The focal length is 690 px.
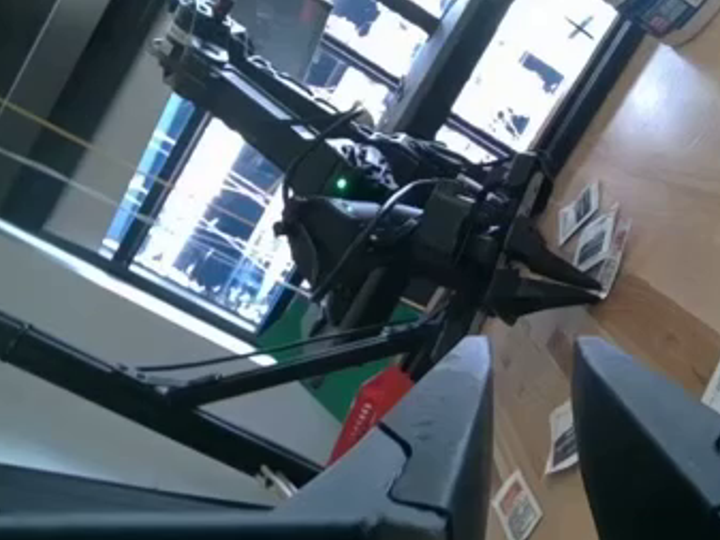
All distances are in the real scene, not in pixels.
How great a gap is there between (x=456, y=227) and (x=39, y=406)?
2.45 meters

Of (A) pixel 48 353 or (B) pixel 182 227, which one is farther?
(B) pixel 182 227

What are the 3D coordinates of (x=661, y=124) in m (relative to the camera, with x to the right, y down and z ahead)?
(0.243, -0.118, 0.530)

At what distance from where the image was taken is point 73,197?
115.42 inches

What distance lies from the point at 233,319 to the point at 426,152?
2.59 meters

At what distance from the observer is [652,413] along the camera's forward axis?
0.243ft

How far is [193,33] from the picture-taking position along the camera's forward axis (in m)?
0.69

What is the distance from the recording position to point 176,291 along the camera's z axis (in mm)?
3180

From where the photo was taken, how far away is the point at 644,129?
55.7 centimetres

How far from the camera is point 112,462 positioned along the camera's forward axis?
101.52 inches

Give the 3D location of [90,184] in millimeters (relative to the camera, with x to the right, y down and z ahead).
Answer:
(-1039, -340, 2927)

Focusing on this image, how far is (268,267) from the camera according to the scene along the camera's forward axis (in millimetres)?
3173

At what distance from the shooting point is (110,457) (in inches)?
101.73

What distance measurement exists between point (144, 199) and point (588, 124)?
2.62m

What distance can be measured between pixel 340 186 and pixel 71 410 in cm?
232.1

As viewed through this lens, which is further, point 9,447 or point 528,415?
point 9,447

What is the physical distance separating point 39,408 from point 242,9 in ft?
6.30

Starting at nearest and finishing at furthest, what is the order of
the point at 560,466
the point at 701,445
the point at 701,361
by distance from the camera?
the point at 701,445
the point at 701,361
the point at 560,466

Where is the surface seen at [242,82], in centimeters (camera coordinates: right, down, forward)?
(-10.5, -17.3, 65.8)

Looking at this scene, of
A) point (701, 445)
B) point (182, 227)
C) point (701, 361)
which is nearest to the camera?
point (701, 445)

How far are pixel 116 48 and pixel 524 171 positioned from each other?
254.0 centimetres

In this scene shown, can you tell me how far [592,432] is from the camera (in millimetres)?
90

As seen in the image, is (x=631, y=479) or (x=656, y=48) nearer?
(x=631, y=479)
